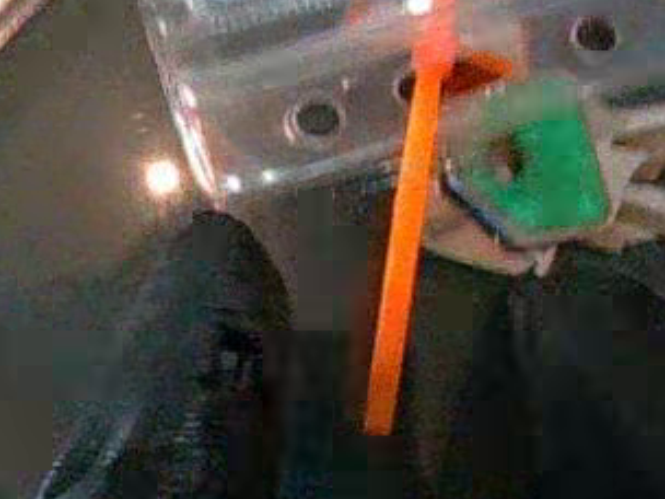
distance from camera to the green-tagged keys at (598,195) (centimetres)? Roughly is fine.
10 centimetres

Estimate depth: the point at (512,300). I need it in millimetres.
104 millimetres

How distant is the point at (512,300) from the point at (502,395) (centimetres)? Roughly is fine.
1 centimetre

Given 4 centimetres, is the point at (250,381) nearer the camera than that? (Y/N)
N

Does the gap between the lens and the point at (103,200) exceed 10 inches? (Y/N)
N

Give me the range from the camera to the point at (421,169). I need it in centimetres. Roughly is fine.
10 centimetres

